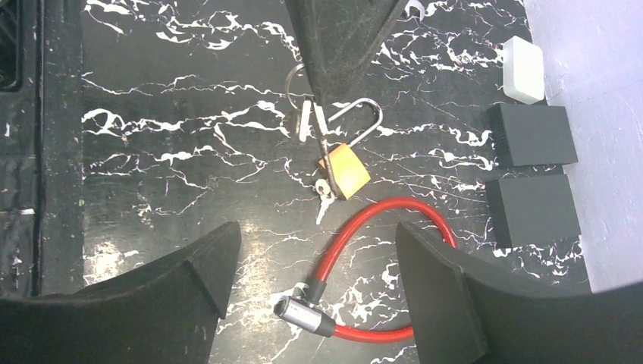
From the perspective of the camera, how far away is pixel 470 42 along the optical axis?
544mm

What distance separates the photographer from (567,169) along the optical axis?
56.9 cm

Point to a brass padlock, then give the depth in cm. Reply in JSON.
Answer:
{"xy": [348, 174], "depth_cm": 39.4}

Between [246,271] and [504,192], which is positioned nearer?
[246,271]

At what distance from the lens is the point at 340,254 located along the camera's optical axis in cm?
39.0

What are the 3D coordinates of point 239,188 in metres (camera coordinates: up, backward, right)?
(-0.003, -0.362, -0.090)

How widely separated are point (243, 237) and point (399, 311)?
212 millimetres

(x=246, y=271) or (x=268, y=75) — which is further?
(x=268, y=75)

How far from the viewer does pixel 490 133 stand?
52.0 cm

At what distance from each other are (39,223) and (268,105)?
0.827ft

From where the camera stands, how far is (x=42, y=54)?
321 millimetres

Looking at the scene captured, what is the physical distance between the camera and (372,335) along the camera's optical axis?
37.3 cm

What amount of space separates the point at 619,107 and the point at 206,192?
614mm

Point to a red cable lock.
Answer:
(350,227)

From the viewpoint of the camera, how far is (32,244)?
28.8cm

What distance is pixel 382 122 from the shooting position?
44.7cm

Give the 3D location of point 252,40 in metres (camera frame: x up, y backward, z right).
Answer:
(0.177, -0.401, -0.085)

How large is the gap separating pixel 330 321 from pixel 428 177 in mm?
237

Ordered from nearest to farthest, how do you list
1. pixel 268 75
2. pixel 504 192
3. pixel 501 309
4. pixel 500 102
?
pixel 501 309 → pixel 268 75 → pixel 504 192 → pixel 500 102
